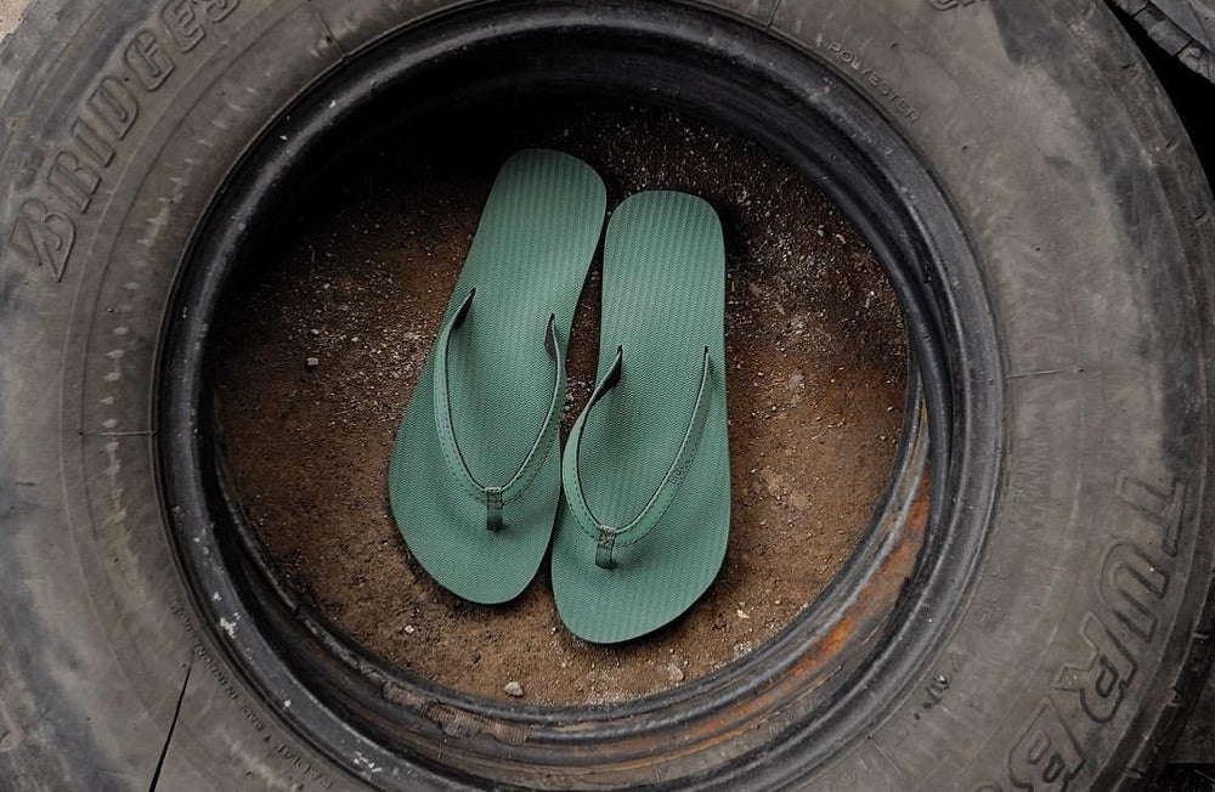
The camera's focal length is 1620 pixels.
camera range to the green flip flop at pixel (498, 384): 0.940 metres.
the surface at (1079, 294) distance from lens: 0.780 metres.
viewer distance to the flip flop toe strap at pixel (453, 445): 0.870 metres.
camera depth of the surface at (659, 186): 0.951 metres.
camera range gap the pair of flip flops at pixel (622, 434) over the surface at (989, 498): 0.153 metres.
